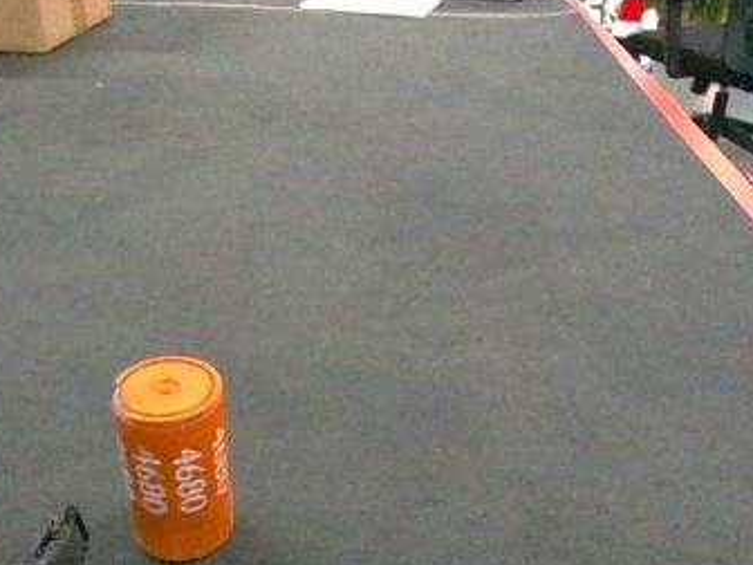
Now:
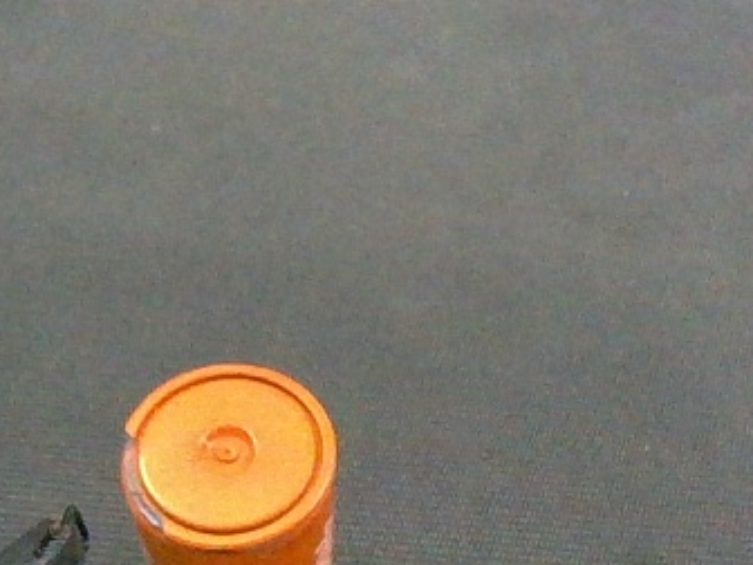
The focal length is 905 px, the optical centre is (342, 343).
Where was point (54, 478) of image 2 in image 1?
[70, 471]
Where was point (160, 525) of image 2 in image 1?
[129, 416]
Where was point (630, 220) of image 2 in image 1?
[448, 338]
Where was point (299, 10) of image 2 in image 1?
[240, 230]
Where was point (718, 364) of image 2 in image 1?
[491, 408]
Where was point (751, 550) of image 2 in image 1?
[495, 496]
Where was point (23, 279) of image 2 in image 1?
[52, 376]
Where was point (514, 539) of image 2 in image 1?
[348, 493]
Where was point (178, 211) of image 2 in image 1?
[152, 340]
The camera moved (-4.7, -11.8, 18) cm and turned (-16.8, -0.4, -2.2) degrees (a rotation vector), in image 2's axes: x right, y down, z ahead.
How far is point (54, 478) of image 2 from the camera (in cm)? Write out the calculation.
Match in image 1: (70, 471)
Lens distortion: small
With the camera's turn undone = (70, 471) rotated by (16.8, 0.4, 2.2) degrees = (76, 193)
Disparity in y = 193 − 478 = -285 px
Pixels from centre = 193 − 343 = -150 px
Depth = (focal length × move down − pixels from centre × move ahead) ÷ disparity = (905 × (-11.8) − (-150) × 18) ÷ (-285) = (-10679 − (-2700)) ÷ (-285) = -7979 ÷ (-285) = 28.0 cm
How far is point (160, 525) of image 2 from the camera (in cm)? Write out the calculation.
Match in image 1: (129, 416)
Lens distortion: small
With the camera's turn undone = (129, 416) rotated by (16.8, 0.4, 2.2) degrees = (134, 139)
Disparity in y = 139 − 525 = -386 px
Pixels from centre = 139 − 343 = -204 px
Depth = (focal length × move down − pixels from centre × move ahead) ÷ disparity = (905 × (-11.8) − (-204) × 18) ÷ (-386) = (-10679 − (-3672)) ÷ (-386) = -7007 ÷ (-386) = 18.2 cm
